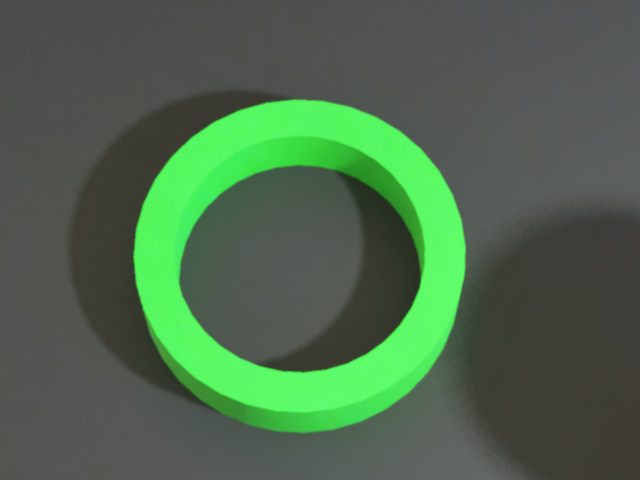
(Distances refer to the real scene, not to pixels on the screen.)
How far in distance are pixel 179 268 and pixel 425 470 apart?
9.9cm

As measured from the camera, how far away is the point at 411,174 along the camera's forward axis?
619 millimetres

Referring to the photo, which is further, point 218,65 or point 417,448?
point 218,65

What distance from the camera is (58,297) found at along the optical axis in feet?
2.067

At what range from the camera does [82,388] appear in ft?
2.035

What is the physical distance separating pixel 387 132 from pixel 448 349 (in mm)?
70

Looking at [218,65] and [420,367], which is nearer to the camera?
[420,367]

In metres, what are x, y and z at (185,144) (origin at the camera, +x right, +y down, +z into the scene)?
(-0.041, -0.029, 0.622)

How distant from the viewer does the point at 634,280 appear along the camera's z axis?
0.633m

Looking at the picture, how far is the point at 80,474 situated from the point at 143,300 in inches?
2.23

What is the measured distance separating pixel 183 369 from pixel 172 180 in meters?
0.059

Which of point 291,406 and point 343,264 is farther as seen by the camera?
point 343,264

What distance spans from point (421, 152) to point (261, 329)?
74mm

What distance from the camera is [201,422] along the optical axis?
61.7cm

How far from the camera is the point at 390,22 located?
663 millimetres

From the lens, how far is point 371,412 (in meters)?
0.614

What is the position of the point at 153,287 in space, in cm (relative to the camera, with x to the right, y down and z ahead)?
(-5.0, 1.4, 60.6)

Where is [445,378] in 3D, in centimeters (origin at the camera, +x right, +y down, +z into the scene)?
(3.9, 4.3, 62.2)

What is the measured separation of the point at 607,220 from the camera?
25.19 inches

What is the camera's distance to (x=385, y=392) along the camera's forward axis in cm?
59.9

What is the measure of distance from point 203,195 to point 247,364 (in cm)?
6.2
